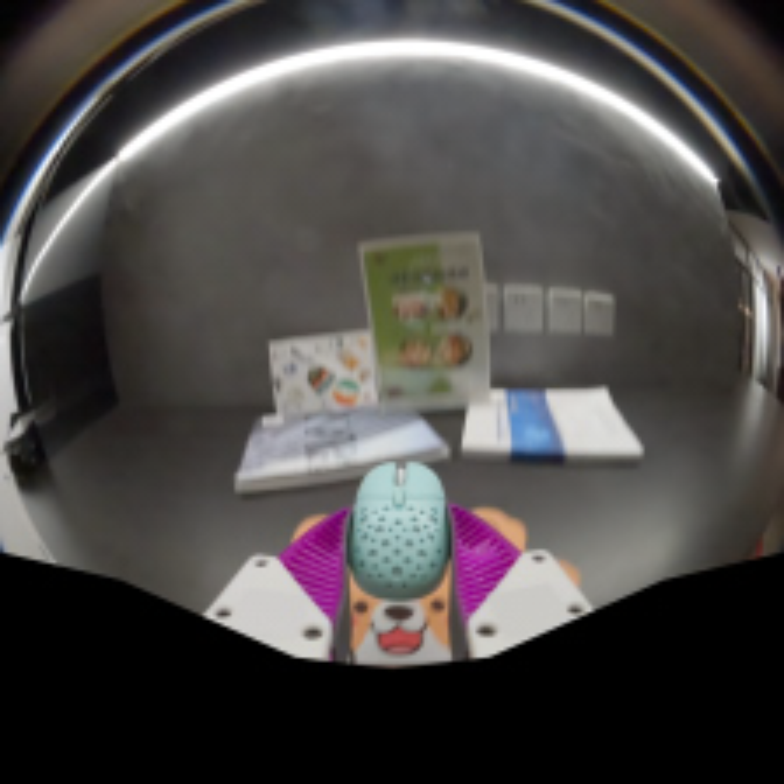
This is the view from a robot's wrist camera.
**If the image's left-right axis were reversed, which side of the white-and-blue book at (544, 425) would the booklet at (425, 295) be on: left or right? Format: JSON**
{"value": "right"}

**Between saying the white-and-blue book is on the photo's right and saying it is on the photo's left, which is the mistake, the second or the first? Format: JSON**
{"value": "the second"}

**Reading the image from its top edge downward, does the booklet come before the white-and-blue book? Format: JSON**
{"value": "yes"}

